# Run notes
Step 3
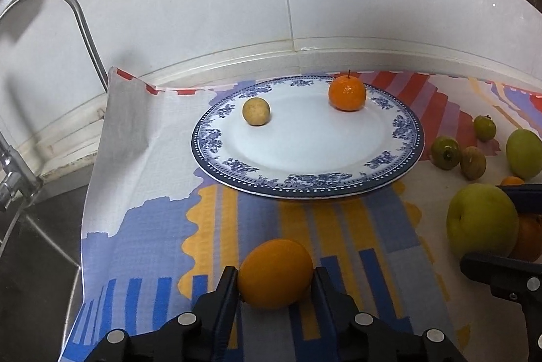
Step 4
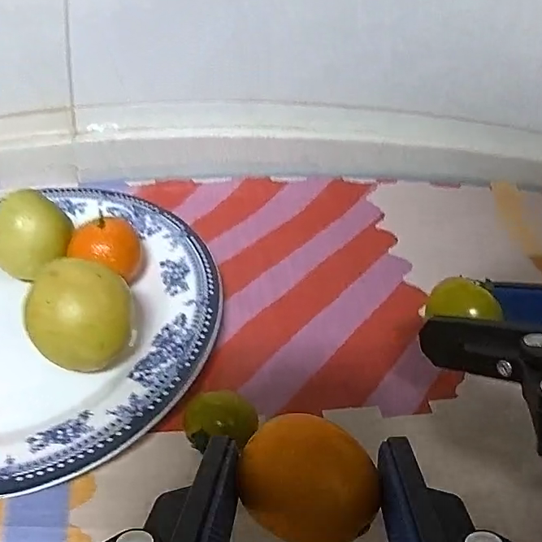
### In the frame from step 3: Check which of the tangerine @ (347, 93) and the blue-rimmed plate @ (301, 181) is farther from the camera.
I'd go with the tangerine.

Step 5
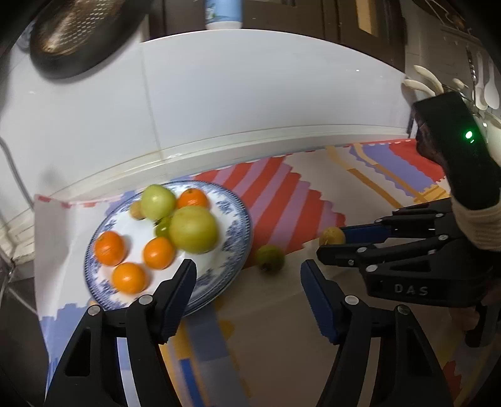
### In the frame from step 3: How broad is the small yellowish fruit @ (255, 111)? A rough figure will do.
Around 3 centimeters across.

